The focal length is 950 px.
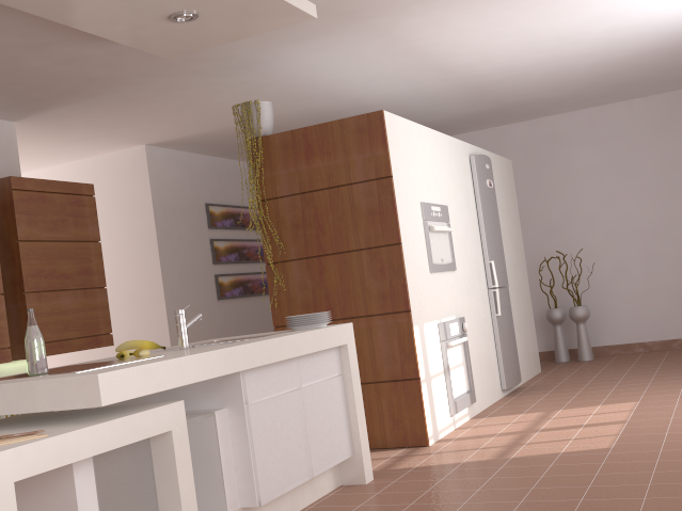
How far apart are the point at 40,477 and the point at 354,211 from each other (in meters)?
3.16

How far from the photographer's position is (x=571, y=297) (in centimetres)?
991

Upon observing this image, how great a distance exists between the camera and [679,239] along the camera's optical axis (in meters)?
9.54

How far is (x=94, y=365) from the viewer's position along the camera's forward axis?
3389mm

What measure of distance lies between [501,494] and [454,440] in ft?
5.15

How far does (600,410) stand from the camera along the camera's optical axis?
20.3 ft

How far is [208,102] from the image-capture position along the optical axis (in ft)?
23.0

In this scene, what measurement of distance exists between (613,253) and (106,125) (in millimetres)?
5278

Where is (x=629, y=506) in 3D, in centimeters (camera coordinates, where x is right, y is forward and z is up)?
(109, 369, -96)

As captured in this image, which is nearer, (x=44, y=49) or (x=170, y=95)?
(x=44, y=49)

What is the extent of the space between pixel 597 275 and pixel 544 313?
64 centimetres

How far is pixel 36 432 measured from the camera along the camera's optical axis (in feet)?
8.88

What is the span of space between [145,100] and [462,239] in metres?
2.49

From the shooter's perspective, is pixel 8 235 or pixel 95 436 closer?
pixel 95 436

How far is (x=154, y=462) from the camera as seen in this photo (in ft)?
10.6

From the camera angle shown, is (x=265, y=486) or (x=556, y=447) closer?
(x=265, y=486)

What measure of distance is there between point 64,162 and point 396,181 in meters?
4.08

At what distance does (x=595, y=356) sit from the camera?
9.79 metres

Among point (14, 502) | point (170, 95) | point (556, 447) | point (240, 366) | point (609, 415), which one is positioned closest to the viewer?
point (14, 502)

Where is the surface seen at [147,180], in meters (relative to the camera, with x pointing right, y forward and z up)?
(-1.71, 8.27, 0.66)

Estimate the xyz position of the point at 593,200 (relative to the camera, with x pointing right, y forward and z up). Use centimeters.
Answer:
(254, 983, 56)

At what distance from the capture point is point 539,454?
4920 mm

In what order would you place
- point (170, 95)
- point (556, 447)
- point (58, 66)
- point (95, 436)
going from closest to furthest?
point (95, 436) → point (556, 447) → point (58, 66) → point (170, 95)
